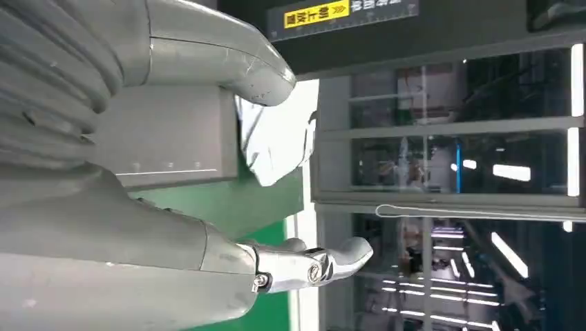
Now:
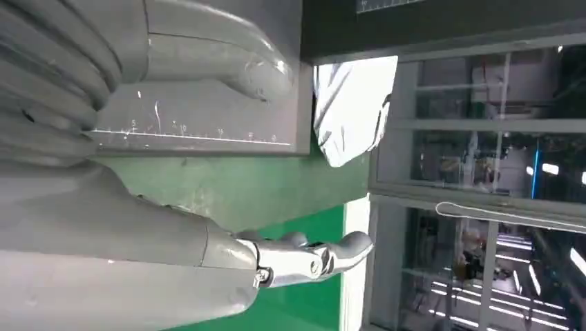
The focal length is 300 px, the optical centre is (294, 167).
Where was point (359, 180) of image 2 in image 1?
[295, 194]
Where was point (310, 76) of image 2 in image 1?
[232, 101]
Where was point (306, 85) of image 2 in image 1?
[228, 109]
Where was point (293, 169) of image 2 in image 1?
[223, 193]
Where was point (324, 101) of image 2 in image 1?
[249, 123]
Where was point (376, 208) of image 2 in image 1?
[323, 217]
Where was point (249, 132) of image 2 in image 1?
[169, 163]
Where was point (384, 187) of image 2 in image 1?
[328, 196]
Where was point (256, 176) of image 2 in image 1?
[183, 204]
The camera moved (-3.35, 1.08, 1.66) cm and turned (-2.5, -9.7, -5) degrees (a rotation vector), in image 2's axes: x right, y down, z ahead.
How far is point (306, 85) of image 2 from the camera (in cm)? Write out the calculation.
In image 1: (228, 109)
Lens distortion: small
Without the rotation = (228, 109) rotated by (2.5, 9.7, 5) degrees = (285, 93)
Disparity in x = 285 - 306 = -21 px
Pixels from centre = 285 - 294 = -9 px
Depth = (focal length * move right - pixels from centre * move ahead) / disparity = (300 * (-3.35) - (-9) * 1.66) / (-21) = (-1005 - (-14.94)) / (-21) = -990.06 / (-21) = 47.1 cm
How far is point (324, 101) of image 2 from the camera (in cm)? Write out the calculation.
In image 1: (249, 123)
Lens distortion: small
Without the rotation = (249, 123) rotated by (2.5, 9.7, 5) degrees = (304, 108)
Disparity in x = 304 - 324 = -20 px
Pixels from centre = 304 - 294 = 10 px
Depth = (focal length * move right - pixels from centre * move ahead) / disparity = (300 * (-3.35) - 10 * 1.66) / (-20) = (-1005 - 16.6) / (-20) = -1021.6 / (-20) = 51.1 cm
